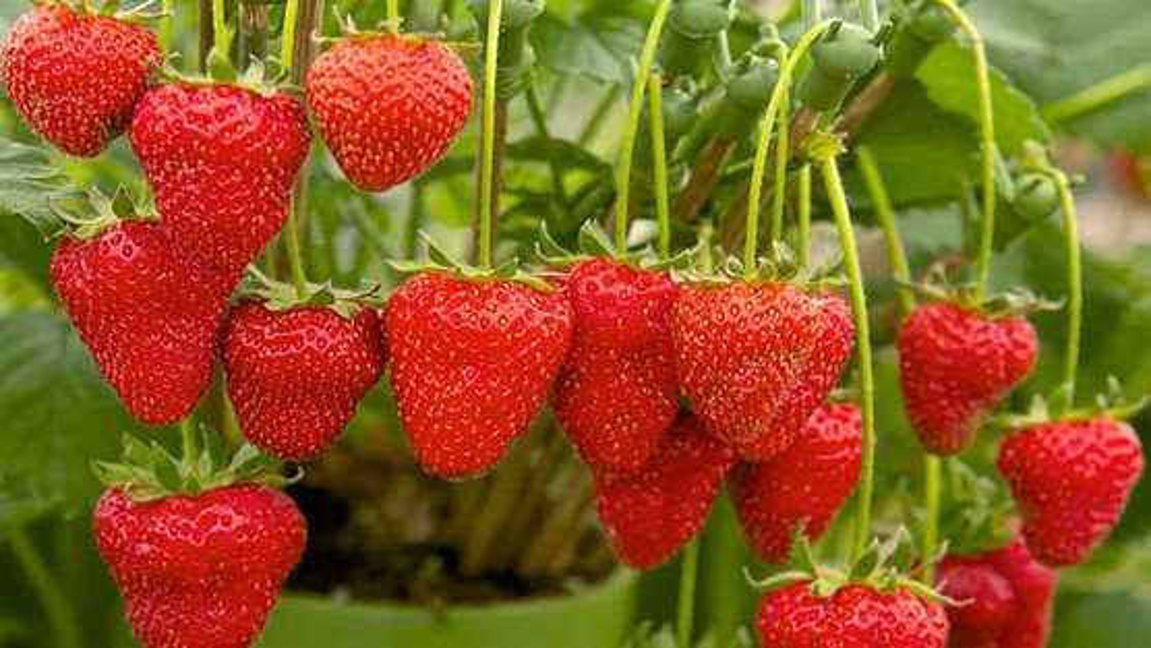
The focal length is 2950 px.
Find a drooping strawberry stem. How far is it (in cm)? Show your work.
Position in the image: (905, 309)
Edge pixels: (864, 148), (934, 578)
Span in the image = sqrt((934 - 864)^2 + (578 - 148)^2) = 436 px
True span: about 10.6 cm
Distance from the camera = focal length * true span / span in the image = 2950 * 10.6 / 436 = 71.7 cm
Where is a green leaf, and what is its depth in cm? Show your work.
Position in the image: (965, 98)
Edge pixels: (926, 59), (1046, 139)
Span in the image = sqrt((1046 - 926)^2 + (139 - 59)^2) = 144 px
True span: about 3.7 cm
Distance from the camera = focal length * true span / span in the image = 2950 * 3.7 / 144 = 75.8 cm
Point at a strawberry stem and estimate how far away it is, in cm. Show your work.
Position in the image: (862, 346)
Edge pixels: (833, 156), (853, 562)
Span in the image = sqrt((853 - 833)^2 + (562 - 156)^2) = 406 px
True span: about 8.4 cm
Distance from the camera = focal length * true span / span in the image = 2950 * 8.4 / 406 = 61.0 cm
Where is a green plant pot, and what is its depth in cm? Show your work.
Position in the image: (460, 624)
Edge pixels: (266, 632), (630, 615)
Span in the image = sqrt((630 - 266)^2 + (632 - 615)^2) = 364 px
True span: about 9.1 cm
Distance from the camera = focal length * true span / span in the image = 2950 * 9.1 / 364 = 73.8 cm
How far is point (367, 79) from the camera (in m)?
0.559
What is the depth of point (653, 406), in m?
0.599
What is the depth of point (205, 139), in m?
0.559
